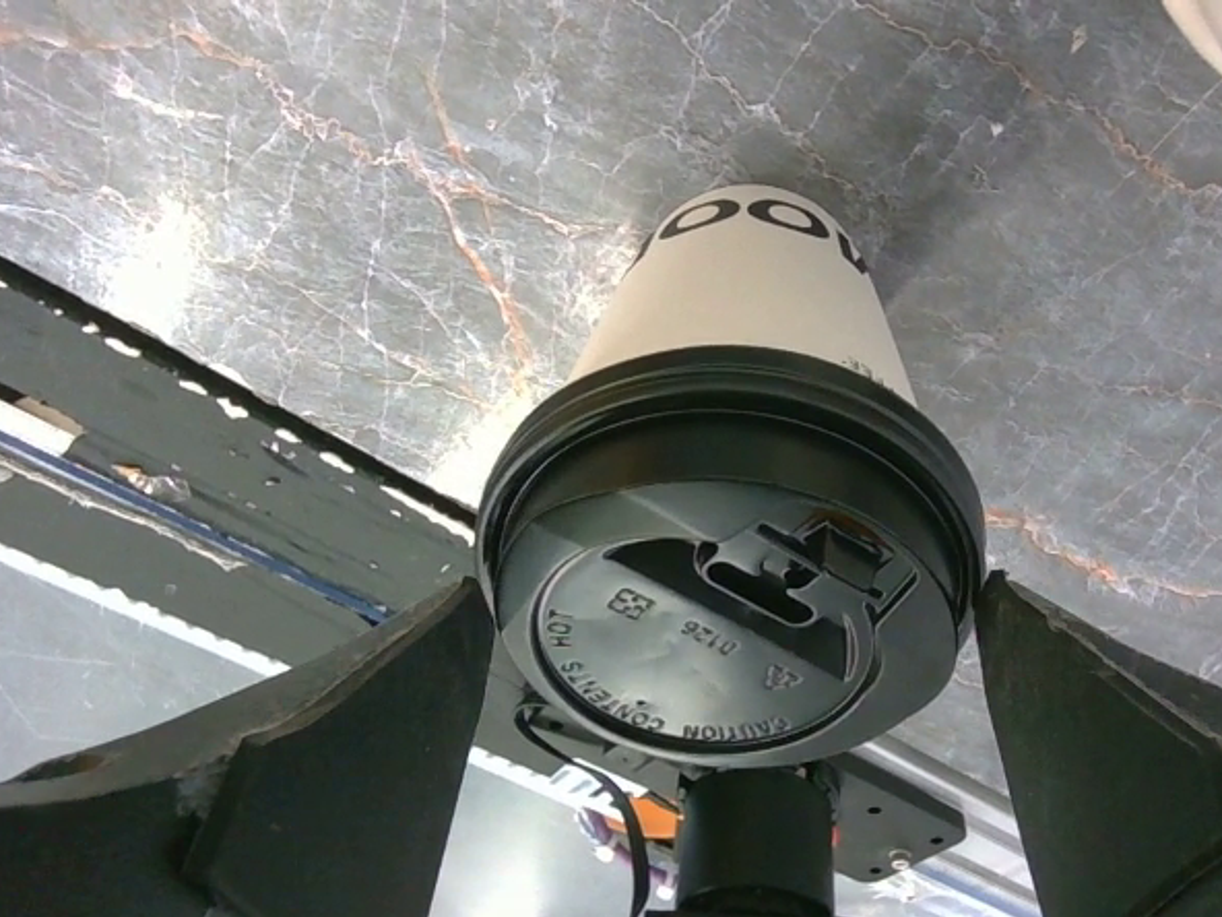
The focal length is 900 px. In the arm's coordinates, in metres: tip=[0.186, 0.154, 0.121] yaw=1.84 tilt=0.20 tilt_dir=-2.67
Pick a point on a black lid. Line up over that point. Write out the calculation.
Black lid: pixel (729, 517)
Going straight down, the gripper lands at: (731, 599)
Gap right in the image ~ 0.000 m
Gap up in the image ~ 0.023 m
Image right, in the arm's axes = (cos(yaw), sin(yaw)) = (cos(1.84), sin(1.84)) = (-0.266, 0.964)
Image up, in the arm's axes = (-sin(yaw), cos(yaw)) = (-0.964, -0.266)
Move = gap right * image right + gap up * image up = 0.000 * (-0.266, 0.964) + 0.023 * (-0.964, -0.266) = (-0.022, -0.006) m
Target = tip + move = (0.186, 0.154) + (-0.022, -0.006) = (0.164, 0.148) m
Distance to move = sqrt((-0.022)**2 + (-0.006)**2) = 0.023 m
Lined up to begin with (within 0.02 m)? 0.023 >= 0.02, so no
